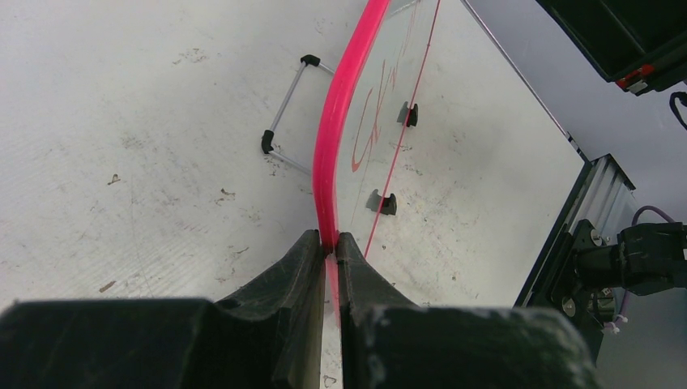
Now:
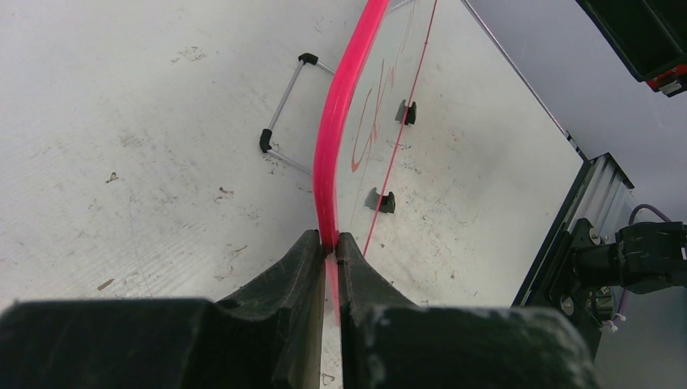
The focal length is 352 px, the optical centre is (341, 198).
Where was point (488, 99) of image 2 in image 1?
[489, 100]
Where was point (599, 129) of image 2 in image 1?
[600, 130]
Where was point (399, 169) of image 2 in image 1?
[401, 171]
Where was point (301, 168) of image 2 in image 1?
[303, 170]
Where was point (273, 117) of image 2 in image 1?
[275, 119]
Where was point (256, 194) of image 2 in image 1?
[257, 196]
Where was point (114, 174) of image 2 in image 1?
[116, 176]
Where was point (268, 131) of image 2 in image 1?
[270, 132]
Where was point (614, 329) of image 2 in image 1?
[616, 330]
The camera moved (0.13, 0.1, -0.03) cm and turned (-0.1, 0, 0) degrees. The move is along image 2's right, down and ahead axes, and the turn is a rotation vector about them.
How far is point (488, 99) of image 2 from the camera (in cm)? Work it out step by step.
Match in image 1: (489, 100)
Lens distortion: small
Without the rotation = (489, 100) rotated by (0.1, 0, 0) degrees = (489, 99)
Shift in x = 489 - 488 = 1 px, too small to triangulate
Depth: about 59.3 cm
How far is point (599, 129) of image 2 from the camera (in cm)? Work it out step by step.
Match in image 1: (600, 130)
Lens distortion: small
Without the rotation = (600, 130) rotated by (0.1, 0, 0) degrees = (600, 129)
Shift in x = 600 - 599 = 1 px, too small to triangulate
Depth: about 70.0 cm
